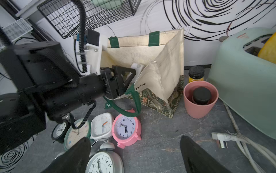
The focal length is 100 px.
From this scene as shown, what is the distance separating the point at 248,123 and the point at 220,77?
14.0 centimetres

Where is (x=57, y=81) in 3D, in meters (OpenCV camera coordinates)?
(-0.127, -0.007, 0.158)

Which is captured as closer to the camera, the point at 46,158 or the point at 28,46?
the point at 28,46

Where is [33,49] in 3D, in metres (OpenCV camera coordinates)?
(-0.136, -0.045, 0.129)

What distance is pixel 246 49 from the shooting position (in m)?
0.227

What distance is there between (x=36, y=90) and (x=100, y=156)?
0.265m

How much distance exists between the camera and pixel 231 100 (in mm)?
275

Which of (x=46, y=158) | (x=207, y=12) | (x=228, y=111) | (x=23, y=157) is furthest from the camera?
(x=23, y=157)

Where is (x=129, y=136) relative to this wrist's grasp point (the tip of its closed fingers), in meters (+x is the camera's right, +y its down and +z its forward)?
(-0.020, 0.112, 0.238)

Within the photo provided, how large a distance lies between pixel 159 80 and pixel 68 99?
0.638ft

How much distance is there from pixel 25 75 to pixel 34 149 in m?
0.581

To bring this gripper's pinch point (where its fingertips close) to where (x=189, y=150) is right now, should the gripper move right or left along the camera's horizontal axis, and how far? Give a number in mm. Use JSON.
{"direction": "right", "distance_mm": 46}

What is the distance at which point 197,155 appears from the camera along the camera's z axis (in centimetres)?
7.4

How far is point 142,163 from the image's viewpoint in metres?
0.297

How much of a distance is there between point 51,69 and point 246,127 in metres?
0.470

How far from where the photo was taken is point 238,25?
1.062 ft

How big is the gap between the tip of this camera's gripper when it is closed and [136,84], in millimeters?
161

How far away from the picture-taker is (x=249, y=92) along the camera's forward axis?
0.222 m

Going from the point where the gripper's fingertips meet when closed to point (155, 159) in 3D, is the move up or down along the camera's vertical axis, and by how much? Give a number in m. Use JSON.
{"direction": "down", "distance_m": 0.157}

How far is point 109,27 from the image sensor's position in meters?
0.467

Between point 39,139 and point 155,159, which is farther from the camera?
point 39,139

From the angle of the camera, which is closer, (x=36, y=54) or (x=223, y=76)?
(x=36, y=54)

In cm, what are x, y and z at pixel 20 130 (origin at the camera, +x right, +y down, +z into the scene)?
(-16.6, 6.0, 14.0)

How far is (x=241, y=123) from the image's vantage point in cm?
27.3

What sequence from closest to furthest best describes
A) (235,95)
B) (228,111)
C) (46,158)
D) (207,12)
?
(235,95) < (228,111) < (207,12) < (46,158)

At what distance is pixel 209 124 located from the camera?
0.299 m

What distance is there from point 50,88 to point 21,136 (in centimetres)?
7.4
